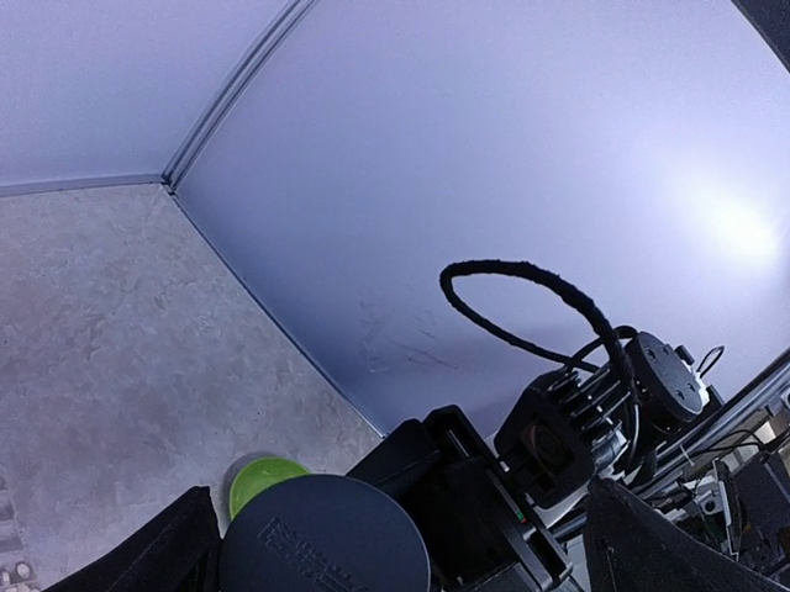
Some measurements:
Give me the depth of the green plate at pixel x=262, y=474.
Maybe 17.9 inches.
Which way, and how far, should the hand shift sideways to be centered on the green plate?
Maybe 6.0 inches to the left.
